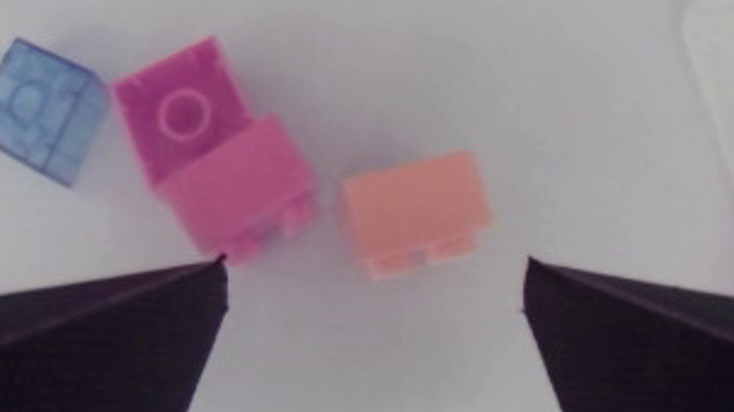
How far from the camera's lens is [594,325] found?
0.079 metres

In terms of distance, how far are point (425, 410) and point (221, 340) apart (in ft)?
0.193

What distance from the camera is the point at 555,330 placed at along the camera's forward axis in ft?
0.304

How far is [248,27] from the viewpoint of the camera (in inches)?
6.20

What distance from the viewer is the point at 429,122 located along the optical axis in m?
0.159

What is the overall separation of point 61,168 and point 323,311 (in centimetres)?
8.2

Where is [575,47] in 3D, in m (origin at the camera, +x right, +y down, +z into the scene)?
(0.070, -0.052, 0.169)

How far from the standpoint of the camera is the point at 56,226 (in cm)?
14.2

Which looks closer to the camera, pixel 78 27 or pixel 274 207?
pixel 274 207

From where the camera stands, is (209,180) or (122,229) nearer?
(209,180)

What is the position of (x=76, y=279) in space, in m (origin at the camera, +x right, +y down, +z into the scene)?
(-0.082, 0.023, 0.141)

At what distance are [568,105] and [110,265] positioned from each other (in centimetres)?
14.6

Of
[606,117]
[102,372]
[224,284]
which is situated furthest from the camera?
[606,117]

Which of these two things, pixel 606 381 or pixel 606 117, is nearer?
pixel 606 381

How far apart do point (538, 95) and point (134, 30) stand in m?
0.128

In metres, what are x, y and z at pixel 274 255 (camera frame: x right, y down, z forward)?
(-0.025, 0.014, 0.149)

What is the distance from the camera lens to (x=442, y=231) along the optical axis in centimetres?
12.4

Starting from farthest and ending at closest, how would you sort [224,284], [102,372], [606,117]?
[606,117] > [224,284] > [102,372]

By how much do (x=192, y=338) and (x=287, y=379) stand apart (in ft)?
0.181

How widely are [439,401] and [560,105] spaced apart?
0.319 feet

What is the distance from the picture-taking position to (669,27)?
176 mm

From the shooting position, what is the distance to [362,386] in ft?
0.480

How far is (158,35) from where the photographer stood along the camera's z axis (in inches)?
6.07
